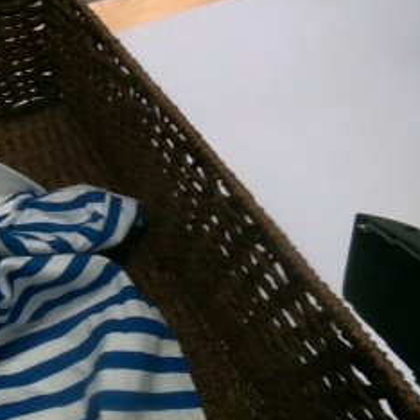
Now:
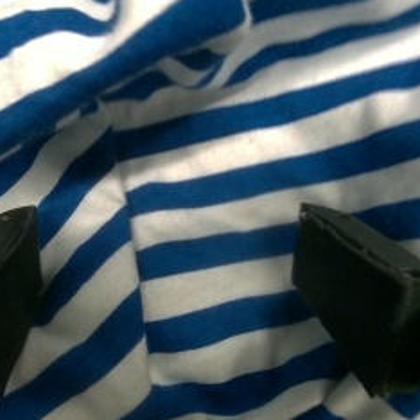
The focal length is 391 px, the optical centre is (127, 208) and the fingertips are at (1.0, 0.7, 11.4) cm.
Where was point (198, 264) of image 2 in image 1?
[20, 413]
